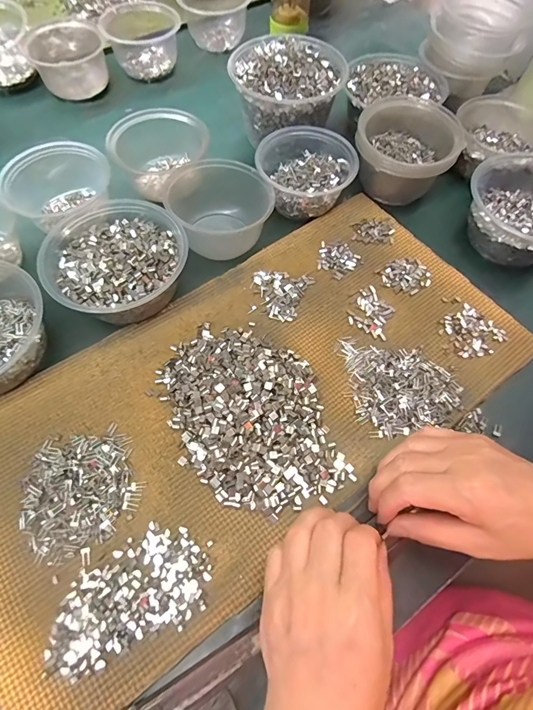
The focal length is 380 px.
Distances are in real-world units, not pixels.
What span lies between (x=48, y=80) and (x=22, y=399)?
489mm

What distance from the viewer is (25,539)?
29.1 centimetres

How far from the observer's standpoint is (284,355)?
36.5 centimetres

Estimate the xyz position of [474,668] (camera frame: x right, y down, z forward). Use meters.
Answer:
(0.155, 0.233, 0.282)

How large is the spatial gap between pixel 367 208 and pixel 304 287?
0.474 feet

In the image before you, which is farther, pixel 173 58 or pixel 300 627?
pixel 173 58

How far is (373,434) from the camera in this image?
0.335 m

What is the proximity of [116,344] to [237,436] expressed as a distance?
0.158m

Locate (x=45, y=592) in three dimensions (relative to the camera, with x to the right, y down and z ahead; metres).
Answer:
(-0.161, 0.173, 0.276)

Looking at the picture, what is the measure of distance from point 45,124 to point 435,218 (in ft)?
1.860

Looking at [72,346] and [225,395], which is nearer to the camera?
[225,395]

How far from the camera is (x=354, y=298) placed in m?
0.402

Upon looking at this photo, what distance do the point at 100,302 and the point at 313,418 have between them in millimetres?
219

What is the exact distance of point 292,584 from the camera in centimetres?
23.6

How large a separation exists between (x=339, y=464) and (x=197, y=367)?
0.500 ft

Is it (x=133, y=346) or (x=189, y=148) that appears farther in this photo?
(x=189, y=148)

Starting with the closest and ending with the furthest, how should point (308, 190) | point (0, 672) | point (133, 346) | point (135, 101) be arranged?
1. point (0, 672)
2. point (133, 346)
3. point (308, 190)
4. point (135, 101)

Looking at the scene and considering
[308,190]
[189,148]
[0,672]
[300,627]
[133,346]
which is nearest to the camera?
[300,627]

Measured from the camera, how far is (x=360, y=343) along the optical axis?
378 mm

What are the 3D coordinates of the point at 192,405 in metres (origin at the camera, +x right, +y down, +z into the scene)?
(-0.065, 0.044, 0.333)

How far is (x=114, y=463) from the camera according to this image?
31.9cm

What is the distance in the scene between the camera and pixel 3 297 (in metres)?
0.380

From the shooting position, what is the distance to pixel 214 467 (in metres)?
0.313
